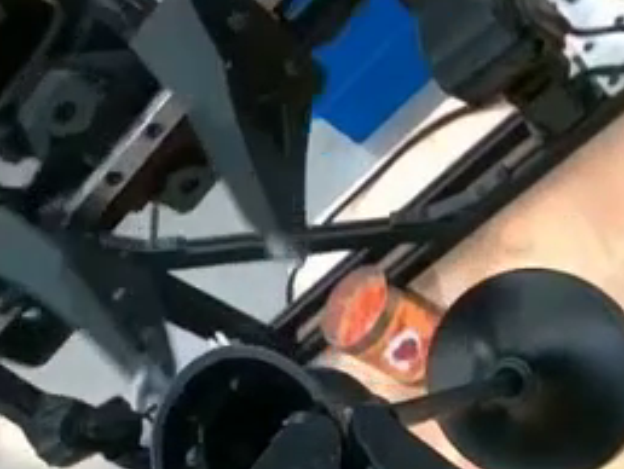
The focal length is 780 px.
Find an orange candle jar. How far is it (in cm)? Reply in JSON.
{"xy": [380, 317], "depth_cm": 62.9}
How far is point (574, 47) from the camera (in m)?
0.635
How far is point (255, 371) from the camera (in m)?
0.125
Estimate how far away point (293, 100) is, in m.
0.232
